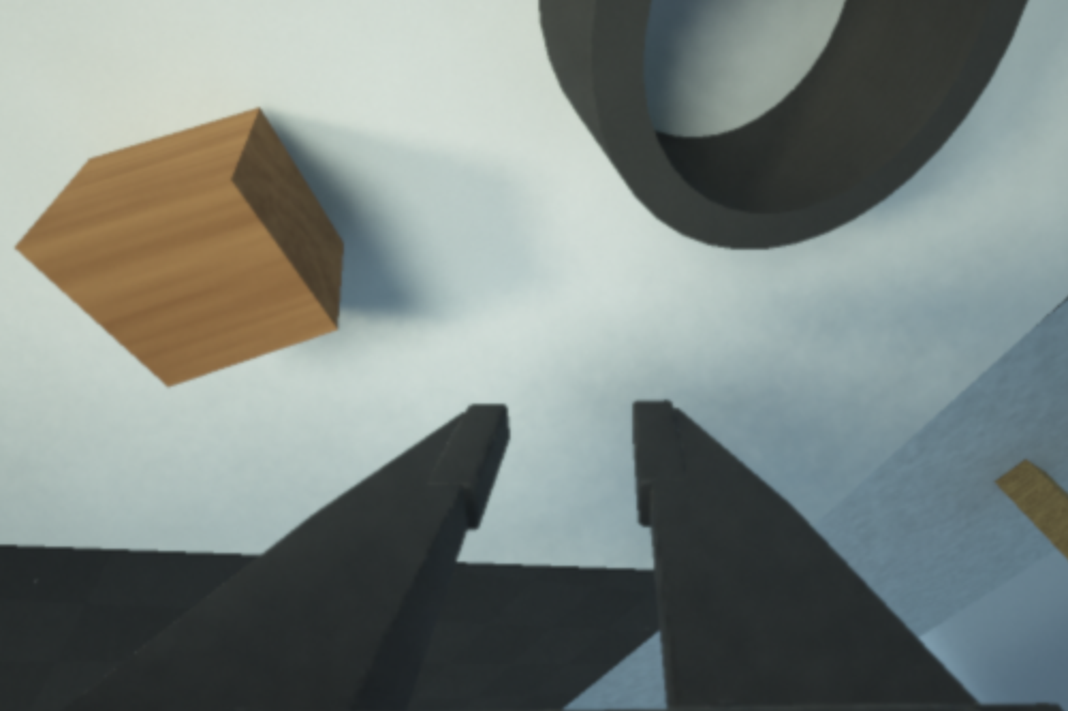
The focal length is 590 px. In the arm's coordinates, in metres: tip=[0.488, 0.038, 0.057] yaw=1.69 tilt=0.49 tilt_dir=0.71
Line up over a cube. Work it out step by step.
Cube: at (195, 248)
Spot straight below the gripper: (507, 229)
Offset right in the picture ~ -0.063 m
Offset up in the picture ~ 0.030 m (measured in the arm's xy plane; from this camera angle, the point appears below the landing spot)
Picture right, in the arm's axes = (cos(yaw), sin(yaw)) = (cos(1.69), sin(1.69)) = (-0.119, 0.993)
Picture up, in the arm's axes = (-sin(yaw), cos(yaw)) = (-0.993, -0.119)
Move = offset right * picture right + offset up * picture up = -0.063 * (-0.119, 0.993) + 0.030 * (-0.993, -0.119) = (-0.022, -0.066) m
New position = tip + move = (0.488, 0.038) + (-0.022, -0.066) = (0.466, -0.028) m
Length of the move = sqrt((-0.022)**2 + (-0.066)**2) = 0.070 m
Already lined up (within 0.02 m)? 0.070 >= 0.02, so no
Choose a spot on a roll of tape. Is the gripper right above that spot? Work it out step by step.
Roll of tape: at (881, 50)
Spot straight below the gripper: (507, 229)
Offset right in the picture ~ 0.100 m
Offset up in the picture ~ 0.044 m
Picture right, in the arm's axes = (cos(yaw), sin(yaw)) = (cos(1.69), sin(1.69)) = (-0.119, 0.993)
Picture up, in the arm's axes = (-sin(yaw), cos(yaw)) = (-0.993, -0.119)
Move = offset right * picture right + offset up * picture up = 0.100 * (-0.119, 0.993) + 0.044 * (-0.993, -0.119) = (-0.056, 0.094) m
New position = tip + move = (0.488, 0.038) + (-0.056, 0.094) = (0.432, 0.132) m
Length of the move = sqrt((-0.056)**2 + 0.094**2) = 0.109 m
Lined up (within 0.02 m)? 0.109 >= 0.02, so no
